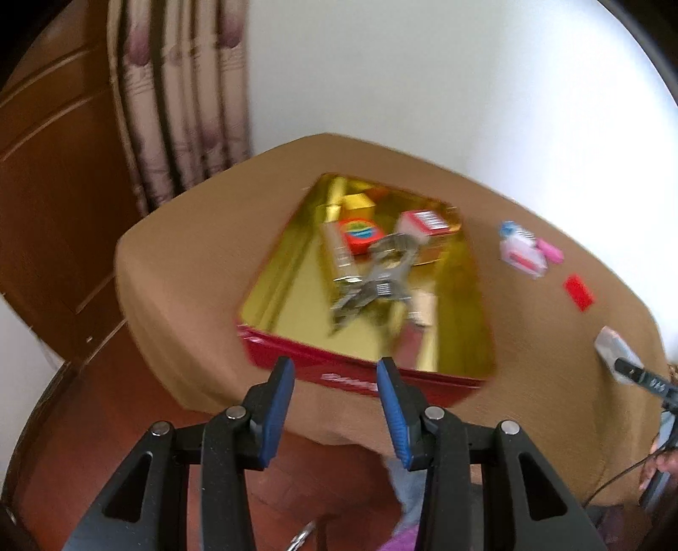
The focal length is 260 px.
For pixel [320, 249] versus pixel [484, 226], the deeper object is pixel [484, 226].
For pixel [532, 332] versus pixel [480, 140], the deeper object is pixel [480, 140].
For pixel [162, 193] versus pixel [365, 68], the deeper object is pixel [162, 193].
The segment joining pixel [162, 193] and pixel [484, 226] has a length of 88.8 centimetres.
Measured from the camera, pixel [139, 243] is 30.6 centimetres away.
